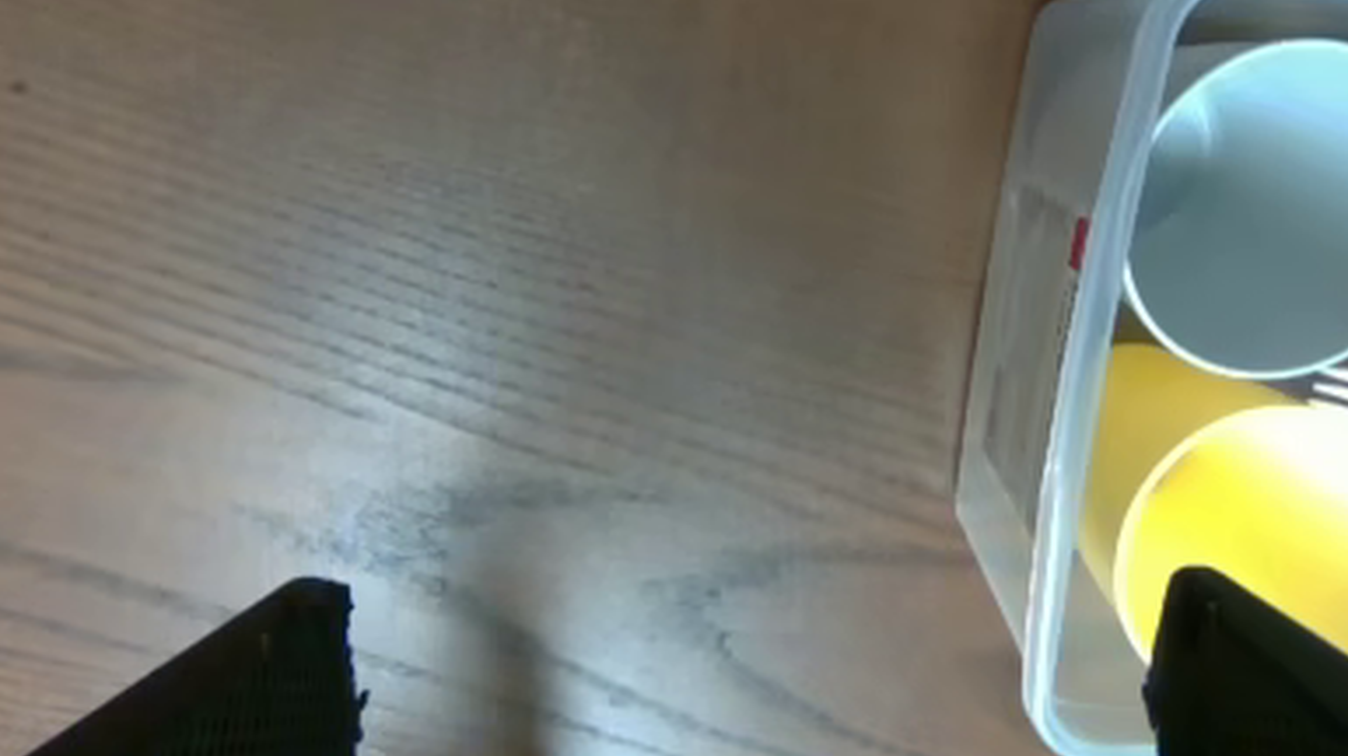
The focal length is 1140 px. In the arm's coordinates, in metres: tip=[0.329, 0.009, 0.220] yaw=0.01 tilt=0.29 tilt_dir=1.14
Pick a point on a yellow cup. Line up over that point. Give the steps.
Yellow cup: pixel (1248, 484)
Spot straight below the gripper: (623, 187)
Gap right in the image ≈ 0.146 m
Gap up in the image ≈ -0.060 m
Image right, in the arm's axes = (cos(yaw), sin(yaw)) = (cos(0.01), sin(0.01)) = (1.000, 0.010)
Image up, in the arm's axes = (-sin(yaw), cos(yaw)) = (-0.010, 1.000)
Move = gap right · image right + gap up · image up = 0.146 · (1.000, 0.010) + (-0.060) · (-0.010, 1.000) = (0.147, -0.059) m
Target = tip + move = (0.329, 0.009) + (0.147, -0.059) = (0.476, -0.050) m
Distance to move = √(0.147² + (-0.059)²) = 0.158 m
Lined up before the move (within 0.02 m)? 0.158 ≥ 0.02, so no
